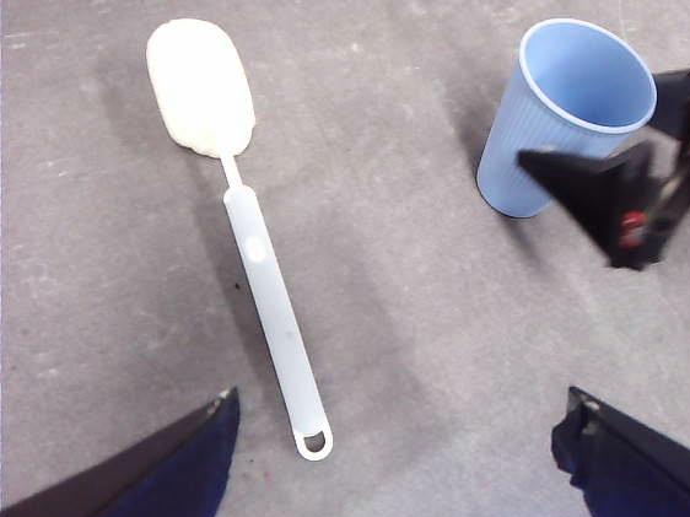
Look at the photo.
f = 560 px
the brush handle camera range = 31.6 cm.
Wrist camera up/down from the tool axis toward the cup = Up.
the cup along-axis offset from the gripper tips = 26.5 cm.
